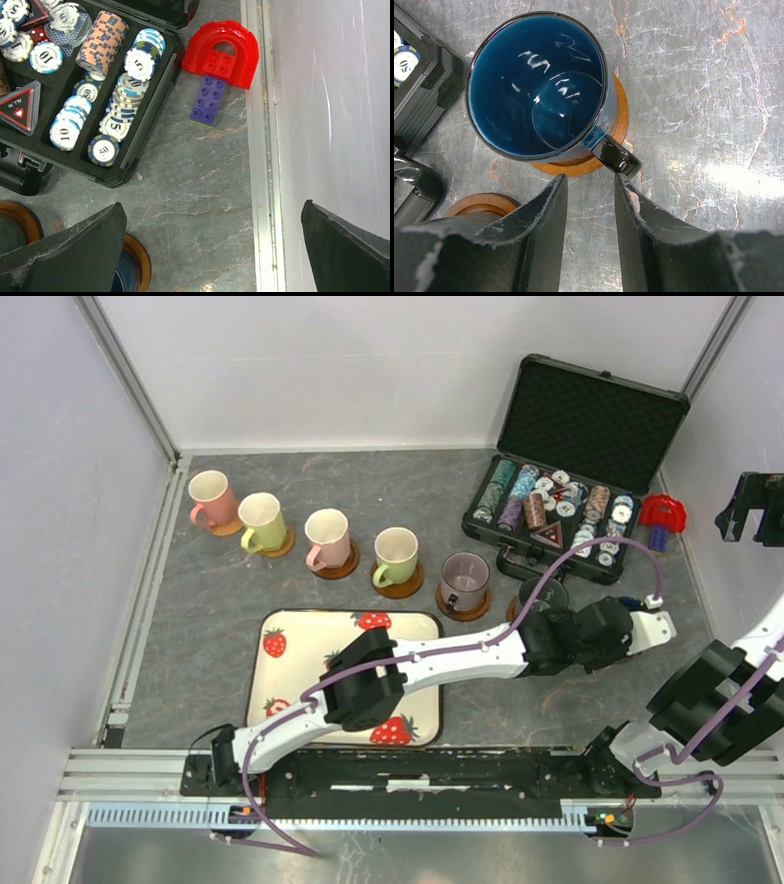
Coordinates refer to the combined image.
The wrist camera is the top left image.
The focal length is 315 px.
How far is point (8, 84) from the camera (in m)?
0.381
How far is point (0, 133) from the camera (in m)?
0.374
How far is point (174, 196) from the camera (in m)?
0.420
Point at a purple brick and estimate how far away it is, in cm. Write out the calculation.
Position in the image: (208, 100)
Edge pixels: (201, 122), (215, 78)
Size in the image = √((215 − 201)² + (122 − 78)²) = 46 px
True size ≈ 6.3 cm
Distance from the camera = focal length × true size ÷ size in the image = 315 × 6.3 ÷ 46 = 43.1 cm
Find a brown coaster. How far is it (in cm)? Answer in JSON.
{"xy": [12, 213], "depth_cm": 40.5}
